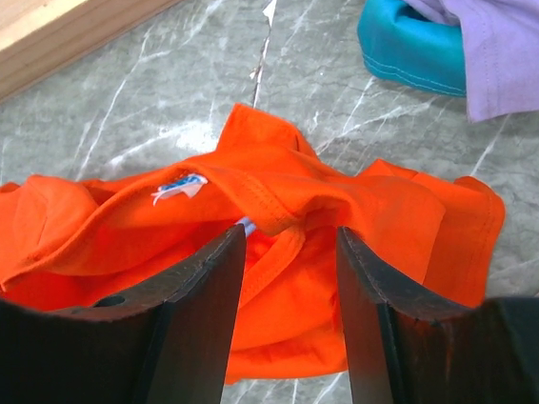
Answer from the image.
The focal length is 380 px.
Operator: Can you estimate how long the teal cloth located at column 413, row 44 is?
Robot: Approximately 8.0 cm
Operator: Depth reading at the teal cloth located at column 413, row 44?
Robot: Approximately 23.9 cm
